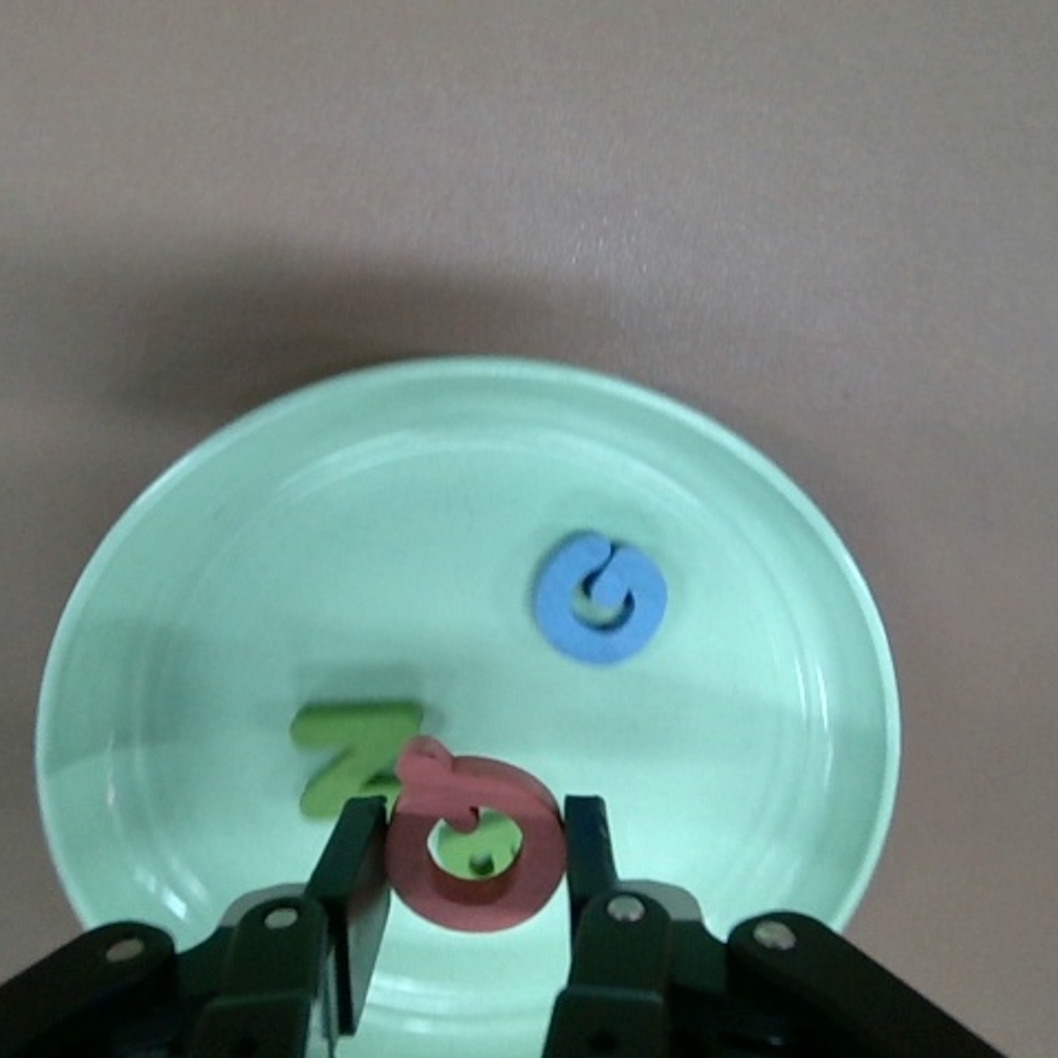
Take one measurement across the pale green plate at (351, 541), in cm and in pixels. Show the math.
True size ≈ 18.2 cm
Edges: (51, 656), (885, 642)
Size in pixels = √((885 - 51)² + (656 - 642)²) = 834 px
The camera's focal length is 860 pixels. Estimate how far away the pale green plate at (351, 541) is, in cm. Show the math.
Distance from the camera = focal length · true size / size in pixels = 860 · 18.2 / 834 = 18.8 cm
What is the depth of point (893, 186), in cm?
18.9
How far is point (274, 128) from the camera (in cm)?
18.0
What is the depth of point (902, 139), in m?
0.187
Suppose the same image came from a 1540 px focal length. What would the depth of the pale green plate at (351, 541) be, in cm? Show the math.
Distance from the camera = focal length · true size / size in pixels = 1540 · 18.2 / 834 = 33.6 cm
